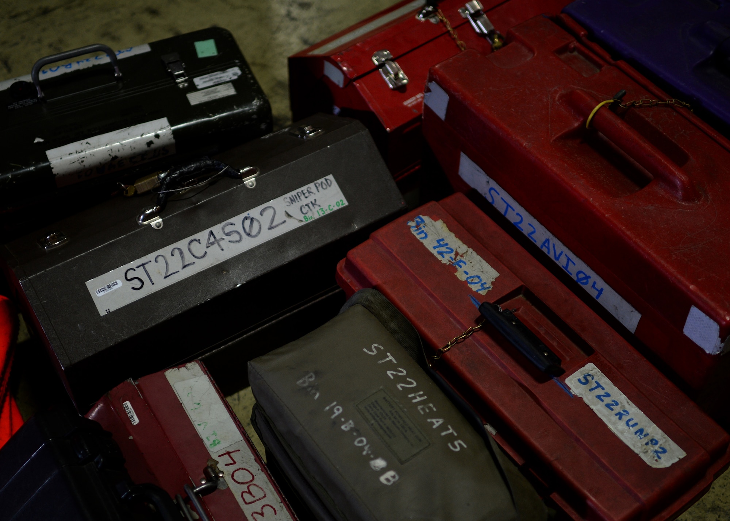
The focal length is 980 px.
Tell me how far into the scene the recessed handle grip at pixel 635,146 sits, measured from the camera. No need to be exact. It's 117 cm away.
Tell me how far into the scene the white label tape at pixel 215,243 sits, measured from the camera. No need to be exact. It's 125 cm away.
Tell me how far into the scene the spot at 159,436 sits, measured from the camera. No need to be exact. It's 113 cm away.
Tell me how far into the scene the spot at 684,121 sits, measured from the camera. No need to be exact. It's 124 cm away.
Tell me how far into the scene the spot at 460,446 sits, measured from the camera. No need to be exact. It's 105 cm away.
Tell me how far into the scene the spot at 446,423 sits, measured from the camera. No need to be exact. It's 107 cm away.
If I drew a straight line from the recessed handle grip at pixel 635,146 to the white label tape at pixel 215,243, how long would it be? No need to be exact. Roughly 53 cm in a straight line.
